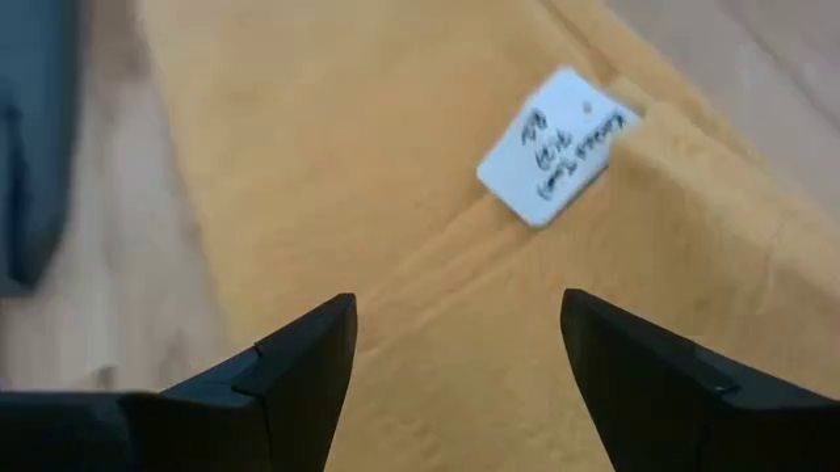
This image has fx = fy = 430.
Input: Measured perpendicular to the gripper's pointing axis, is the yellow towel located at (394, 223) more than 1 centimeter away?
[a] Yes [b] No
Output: [a] Yes
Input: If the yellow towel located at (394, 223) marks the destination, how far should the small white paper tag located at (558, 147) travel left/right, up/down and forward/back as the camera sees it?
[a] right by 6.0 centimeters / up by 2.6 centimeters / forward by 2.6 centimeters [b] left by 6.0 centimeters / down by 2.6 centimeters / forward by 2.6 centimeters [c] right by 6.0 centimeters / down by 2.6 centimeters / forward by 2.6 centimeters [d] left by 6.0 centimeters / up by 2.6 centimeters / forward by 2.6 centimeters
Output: [b] left by 6.0 centimeters / down by 2.6 centimeters / forward by 2.6 centimeters
